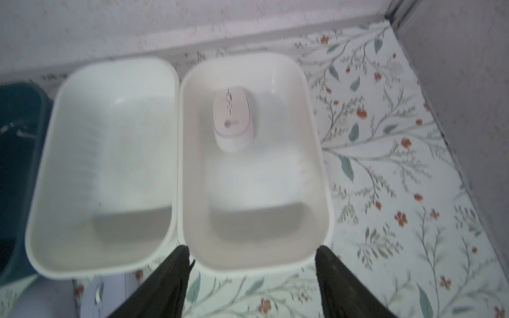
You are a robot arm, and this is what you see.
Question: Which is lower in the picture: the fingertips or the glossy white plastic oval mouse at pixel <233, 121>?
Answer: The fingertips.

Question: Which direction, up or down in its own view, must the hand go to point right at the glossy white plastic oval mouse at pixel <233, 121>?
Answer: up

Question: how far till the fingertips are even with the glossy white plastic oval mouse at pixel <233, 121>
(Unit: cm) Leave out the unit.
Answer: 18.2

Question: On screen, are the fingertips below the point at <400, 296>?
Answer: No.

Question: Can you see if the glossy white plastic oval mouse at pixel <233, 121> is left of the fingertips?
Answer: Yes.

